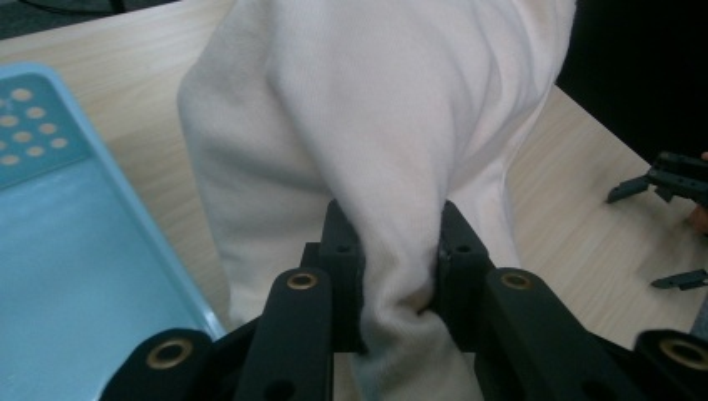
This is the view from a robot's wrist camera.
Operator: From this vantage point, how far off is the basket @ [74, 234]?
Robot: around 224 millimeters
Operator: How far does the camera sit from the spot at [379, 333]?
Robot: around 81 millimeters
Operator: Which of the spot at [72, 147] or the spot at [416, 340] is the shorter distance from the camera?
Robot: the spot at [416, 340]
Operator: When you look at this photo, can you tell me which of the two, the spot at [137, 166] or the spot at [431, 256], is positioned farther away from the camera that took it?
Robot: the spot at [137, 166]
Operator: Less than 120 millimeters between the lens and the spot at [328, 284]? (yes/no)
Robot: yes
